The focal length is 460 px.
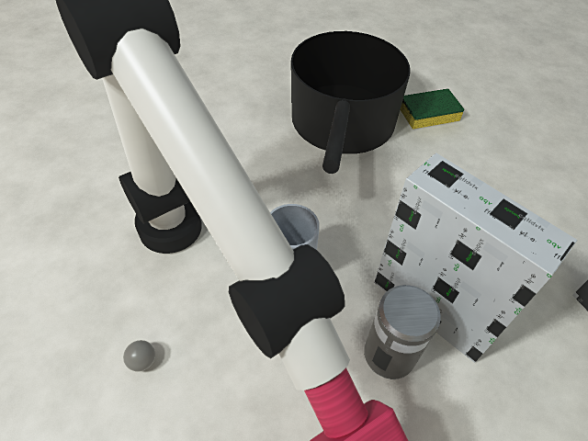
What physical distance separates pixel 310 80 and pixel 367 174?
235mm

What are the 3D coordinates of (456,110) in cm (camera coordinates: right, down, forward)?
(29.9, -20.2, 83.7)

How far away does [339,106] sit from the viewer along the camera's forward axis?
69.7cm

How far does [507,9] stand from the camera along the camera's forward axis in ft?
3.70

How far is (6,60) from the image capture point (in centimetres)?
94.0

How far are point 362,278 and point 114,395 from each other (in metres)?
0.34

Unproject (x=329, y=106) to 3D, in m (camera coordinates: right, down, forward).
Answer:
(0.057, -0.180, 0.727)

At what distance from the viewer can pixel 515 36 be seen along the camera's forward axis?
1054 millimetres

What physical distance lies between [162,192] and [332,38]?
450mm

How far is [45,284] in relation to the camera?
63.7 cm

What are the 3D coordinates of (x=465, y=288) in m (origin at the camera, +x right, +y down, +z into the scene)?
(0.191, 0.075, 0.504)

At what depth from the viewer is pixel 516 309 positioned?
1.520 feet

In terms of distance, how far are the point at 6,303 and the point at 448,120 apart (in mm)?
758

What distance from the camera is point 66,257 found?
0.66 m

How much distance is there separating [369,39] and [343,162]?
23.6cm

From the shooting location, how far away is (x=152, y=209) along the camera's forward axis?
0.59 metres

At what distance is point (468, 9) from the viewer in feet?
3.68

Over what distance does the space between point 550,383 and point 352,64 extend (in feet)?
2.06
